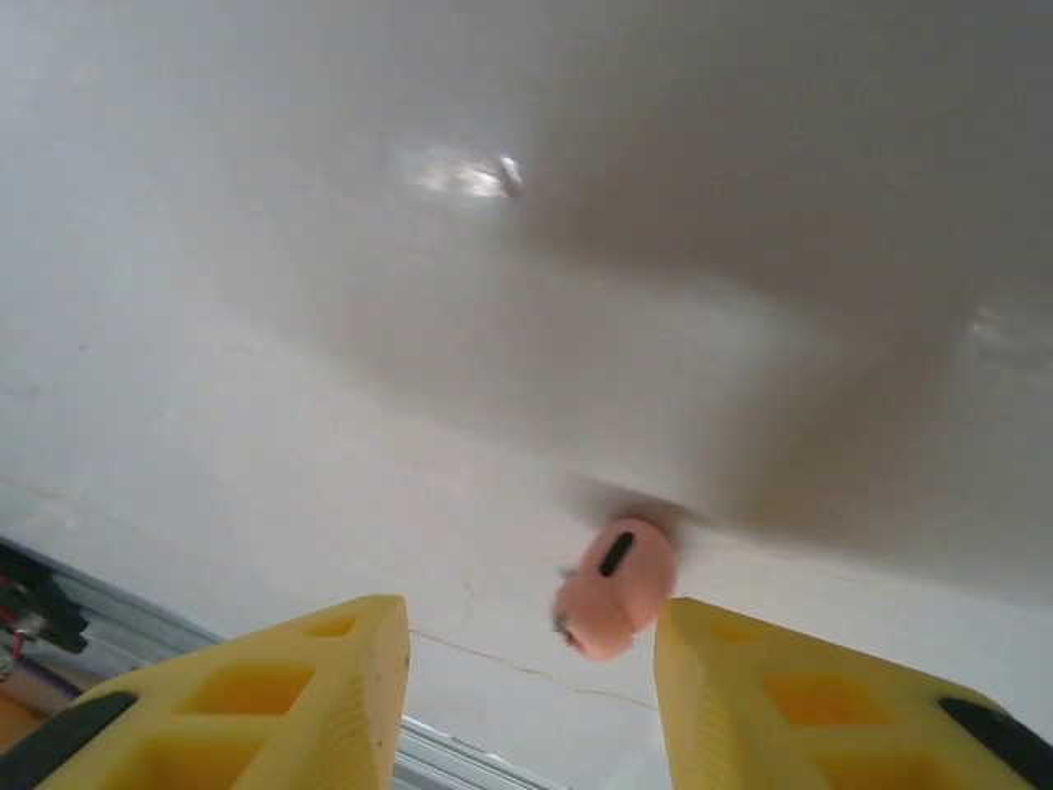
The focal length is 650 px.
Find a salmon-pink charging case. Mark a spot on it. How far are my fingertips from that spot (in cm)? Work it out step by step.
Where the fingertips would meet: at (532, 627), depth ~ 9.4 cm
Salmon-pink charging case: at (622, 580), depth ~ 9.8 cm
Ahead = object depth - fingertip depth = 9.8 - 9.4 = 0.4 cm
Right of the fingertips ~ 1.4 cm
Down from the fingertips ~ -0.5 cm
Distance = sqrt(ahead**2 + right**2 + down**2) = sqrt(0.4**2 + 1.4**2 + (-0.5)**2) = 1.5 cm
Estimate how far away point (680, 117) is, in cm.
6.3
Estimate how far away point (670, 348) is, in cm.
8.1
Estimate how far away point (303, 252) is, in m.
0.092
